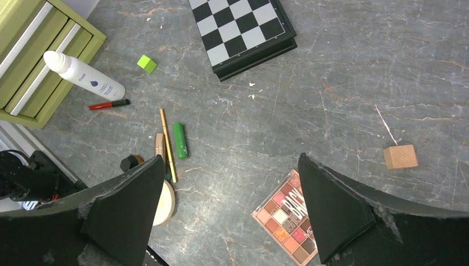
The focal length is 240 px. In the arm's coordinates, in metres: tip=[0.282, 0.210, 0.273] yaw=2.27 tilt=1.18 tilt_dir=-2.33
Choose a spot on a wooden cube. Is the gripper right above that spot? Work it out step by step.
Wooden cube: at (399, 154)
Going straight down, the gripper lands at: (275, 185)
Gap right in the image ≈ 0.176 m
Gap up in the image ≈ 0.036 m
Image right, in the arm's axes = (cos(yaw), sin(yaw)) = (cos(2.27), sin(2.27)) = (-0.644, 0.765)
Image up, in the arm's axes = (-sin(yaw), cos(yaw)) = (-0.765, -0.644)
Move = gap right * image right + gap up * image up = 0.176 * (-0.644, 0.765) + 0.036 * (-0.765, -0.644) = (-0.141, 0.111) m
Target = tip + move = (0.282, 0.210) + (-0.141, 0.111) = (0.141, 0.321) m
Distance to move = sqrt((-0.141)^2 + 0.111^2) = 0.179 m
Lined up (within 0.02 m)? 0.179 >= 0.02, so no
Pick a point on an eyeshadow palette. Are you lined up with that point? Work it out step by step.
Eyeshadow palette: at (280, 214)
Going straight down, the gripper lands at: (275, 185)
Gap right in the image ≈ 0.007 m
Gap up in the image ≈ -0.045 m
Image right, in the arm's axes = (cos(yaw), sin(yaw)) = (cos(2.27), sin(2.27)) = (-0.644, 0.765)
Image up, in the arm's axes = (-sin(yaw), cos(yaw)) = (-0.765, -0.644)
Move = gap right * image right + gap up * image up = 0.007 * (-0.644, 0.765) + (-0.045) * (-0.765, -0.644) = (0.030, 0.034) m
Target = tip + move = (0.282, 0.210) + (0.030, 0.034) = (0.312, 0.244) m
Distance to move = sqrt(0.030^2 + 0.034^2) = 0.045 m
Lined up (within 0.02 m)? 0.045 >= 0.02, so no
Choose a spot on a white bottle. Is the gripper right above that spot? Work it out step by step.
White bottle: at (72, 69)
Going straight down, the gripper lands at: (275, 185)
Gap right in the image ≈ -0.325 m
Gap up in the image ≈ 0.195 m
Image right, in the arm's axes = (cos(yaw), sin(yaw)) = (cos(2.27), sin(2.27)) = (-0.644, 0.765)
Image up, in the arm's axes = (-sin(yaw), cos(yaw)) = (-0.765, -0.644)
Move = gap right * image right + gap up * image up = -0.325 * (-0.644, 0.765) + 0.195 * (-0.765, -0.644) = (0.060, -0.374) m
Target = tip + move = (0.282, 0.210) + (0.060, -0.374) = (0.342, -0.164) m
Distance to move = sqrt(0.060^2 + (-0.374)^2) = 0.379 m
Lined up (within 0.02 m)? 0.379 >= 0.02, so no
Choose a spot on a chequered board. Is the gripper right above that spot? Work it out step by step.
Chequered board: at (238, 23)
Going straight down, the gripper lands at: (275, 185)
Gap right in the image ≈ -0.049 m
Gap up in the image ≈ 0.292 m
Image right, in the arm's axes = (cos(yaw), sin(yaw)) = (cos(2.27), sin(2.27)) = (-0.644, 0.765)
Image up, in the arm's axes = (-sin(yaw), cos(yaw)) = (-0.765, -0.644)
Move = gap right * image right + gap up * image up = -0.049 * (-0.644, 0.765) + 0.292 * (-0.765, -0.644) = (-0.192, -0.226) m
Target = tip + move = (0.282, 0.210) + (-0.192, -0.226) = (0.090, -0.016) m
Distance to move = sqrt((-0.192)^2 + (-0.226)^2) = 0.297 m
Lined up (within 0.02 m)? 0.297 >= 0.02, so no
